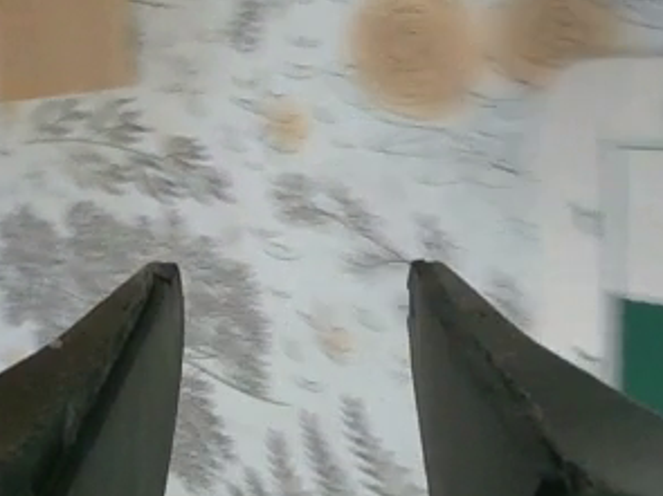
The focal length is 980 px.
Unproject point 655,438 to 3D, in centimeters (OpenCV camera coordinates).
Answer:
(2.7, 1.6, 8.3)

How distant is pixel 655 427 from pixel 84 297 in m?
0.316

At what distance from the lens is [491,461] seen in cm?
9.1

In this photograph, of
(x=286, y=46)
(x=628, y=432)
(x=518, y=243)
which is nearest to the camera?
(x=628, y=432)

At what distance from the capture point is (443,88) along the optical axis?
25.7cm

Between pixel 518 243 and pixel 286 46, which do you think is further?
pixel 286 46

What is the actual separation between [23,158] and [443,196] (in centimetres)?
19.4

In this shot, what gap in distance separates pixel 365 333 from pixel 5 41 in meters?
0.139

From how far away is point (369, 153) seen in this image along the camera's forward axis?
0.276 metres

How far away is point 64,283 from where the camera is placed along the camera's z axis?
0.382 m

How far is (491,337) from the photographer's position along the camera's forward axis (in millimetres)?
109

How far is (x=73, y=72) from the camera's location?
308 mm

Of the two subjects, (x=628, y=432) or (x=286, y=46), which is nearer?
(x=628, y=432)

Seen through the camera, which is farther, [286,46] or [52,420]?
[286,46]

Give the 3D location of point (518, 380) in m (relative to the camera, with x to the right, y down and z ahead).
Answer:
(0.018, 0.013, 0.097)

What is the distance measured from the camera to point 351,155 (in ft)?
0.920

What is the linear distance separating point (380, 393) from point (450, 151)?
0.079m

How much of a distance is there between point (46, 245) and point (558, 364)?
0.315 meters

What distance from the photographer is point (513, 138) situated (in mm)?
248

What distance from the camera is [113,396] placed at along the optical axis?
0.323 ft

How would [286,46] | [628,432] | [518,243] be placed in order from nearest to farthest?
1. [628,432]
2. [518,243]
3. [286,46]

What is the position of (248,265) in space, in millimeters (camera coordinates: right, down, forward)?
(-27, 5, 317)

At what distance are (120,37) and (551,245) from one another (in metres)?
0.163
